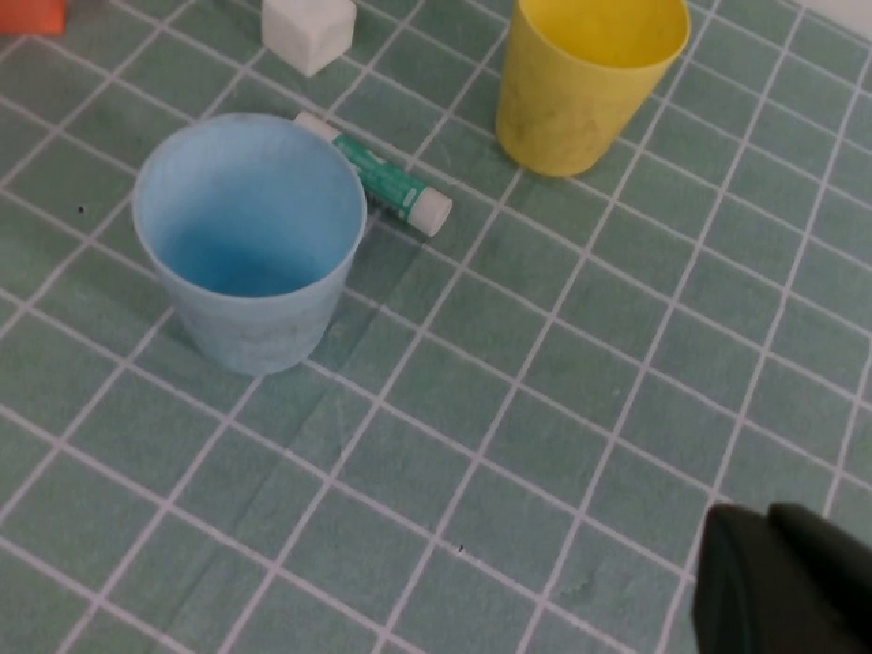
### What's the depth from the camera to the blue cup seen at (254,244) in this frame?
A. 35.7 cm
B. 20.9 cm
A. 35.7 cm

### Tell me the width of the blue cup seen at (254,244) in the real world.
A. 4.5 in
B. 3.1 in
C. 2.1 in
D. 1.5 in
B. 3.1 in

